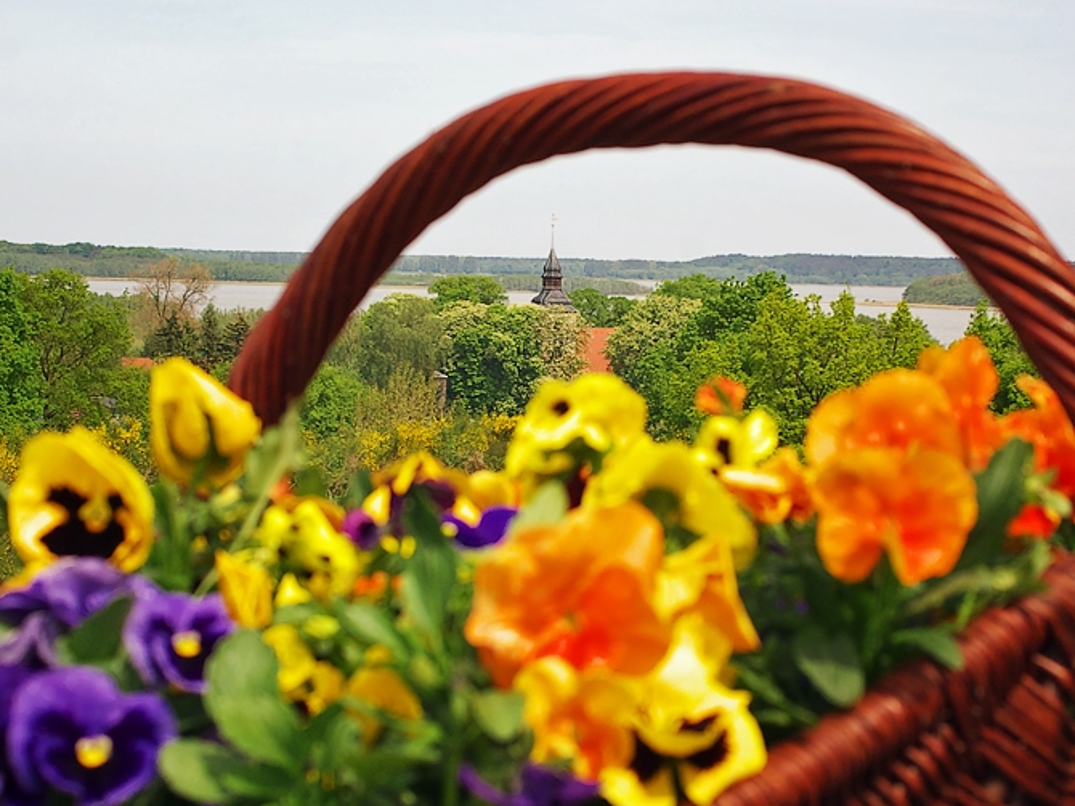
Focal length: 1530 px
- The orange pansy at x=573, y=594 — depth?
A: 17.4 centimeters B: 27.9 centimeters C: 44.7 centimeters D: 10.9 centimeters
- C
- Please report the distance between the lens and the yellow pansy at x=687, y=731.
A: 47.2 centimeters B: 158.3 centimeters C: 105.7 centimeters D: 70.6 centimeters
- A
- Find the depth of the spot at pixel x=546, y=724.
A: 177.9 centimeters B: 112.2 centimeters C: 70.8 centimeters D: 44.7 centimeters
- D
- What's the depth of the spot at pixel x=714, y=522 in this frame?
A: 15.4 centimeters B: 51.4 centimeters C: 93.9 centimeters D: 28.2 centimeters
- B
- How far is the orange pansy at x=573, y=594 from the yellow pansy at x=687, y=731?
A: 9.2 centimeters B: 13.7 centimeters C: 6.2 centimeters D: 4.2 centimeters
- C
